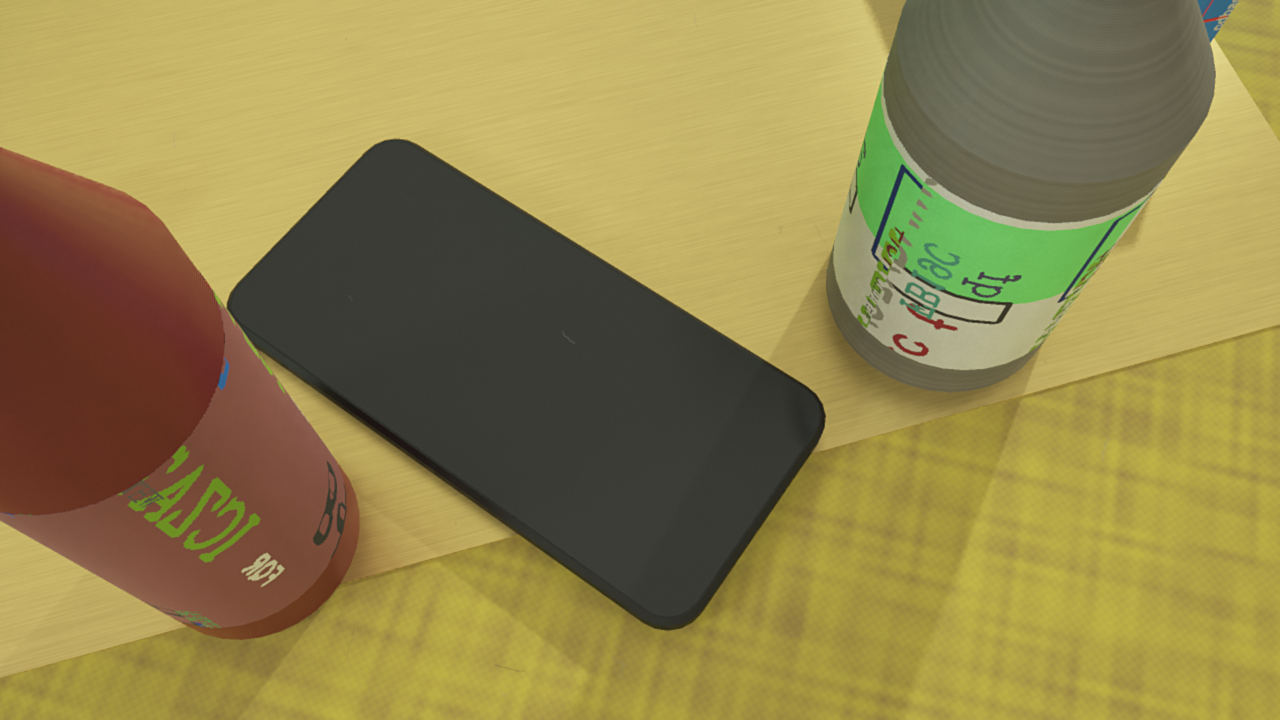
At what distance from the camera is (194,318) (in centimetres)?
18.8

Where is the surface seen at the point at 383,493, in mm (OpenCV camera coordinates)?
(-68, 35, 300)

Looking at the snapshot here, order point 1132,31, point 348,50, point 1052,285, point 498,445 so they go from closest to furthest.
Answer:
point 1132,31 → point 1052,285 → point 498,445 → point 348,50

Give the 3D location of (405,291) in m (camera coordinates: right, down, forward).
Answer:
(-0.065, -0.019, 0.316)

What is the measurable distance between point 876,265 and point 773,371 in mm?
44

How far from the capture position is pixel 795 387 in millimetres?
303

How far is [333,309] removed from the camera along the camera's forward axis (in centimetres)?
31.3

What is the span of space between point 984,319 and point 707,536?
0.086 metres

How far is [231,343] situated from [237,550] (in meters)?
0.051

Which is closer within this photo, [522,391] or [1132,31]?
[1132,31]

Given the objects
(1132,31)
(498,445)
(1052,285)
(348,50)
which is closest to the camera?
(1132,31)

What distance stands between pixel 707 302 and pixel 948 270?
8.3cm

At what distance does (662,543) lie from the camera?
28.5cm

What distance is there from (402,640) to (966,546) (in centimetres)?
14.6

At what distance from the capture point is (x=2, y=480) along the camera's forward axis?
0.173 metres

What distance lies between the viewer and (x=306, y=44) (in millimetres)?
363

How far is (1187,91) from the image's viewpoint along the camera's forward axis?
216 mm

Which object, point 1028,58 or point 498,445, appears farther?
point 498,445

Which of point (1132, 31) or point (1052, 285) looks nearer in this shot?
point (1132, 31)

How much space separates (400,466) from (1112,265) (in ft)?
0.685

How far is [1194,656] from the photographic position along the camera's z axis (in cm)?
28.2

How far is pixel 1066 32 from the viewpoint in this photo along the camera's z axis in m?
0.205

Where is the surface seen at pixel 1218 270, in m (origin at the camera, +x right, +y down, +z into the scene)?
(0.166, -0.026, 0.327)
